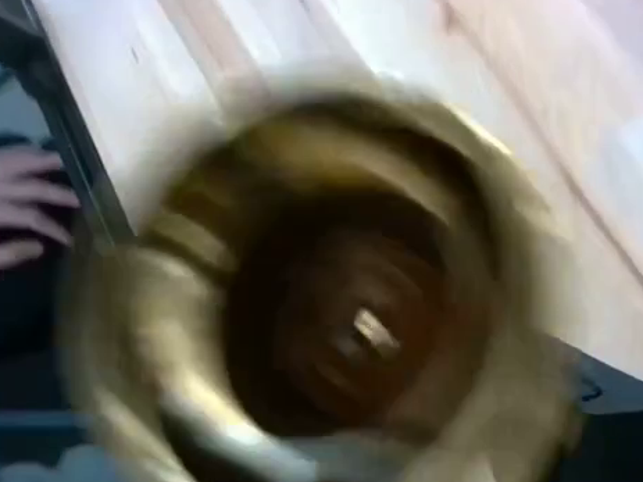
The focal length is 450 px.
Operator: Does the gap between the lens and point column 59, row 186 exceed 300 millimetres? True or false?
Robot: true
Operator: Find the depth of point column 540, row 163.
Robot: 177 millimetres
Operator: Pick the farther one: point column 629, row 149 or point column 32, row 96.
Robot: point column 32, row 96
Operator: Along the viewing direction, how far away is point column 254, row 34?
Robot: 230 millimetres
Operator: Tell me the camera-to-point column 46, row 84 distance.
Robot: 271 millimetres
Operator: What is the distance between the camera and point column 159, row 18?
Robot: 251 millimetres
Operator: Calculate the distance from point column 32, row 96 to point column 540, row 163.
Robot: 277 millimetres
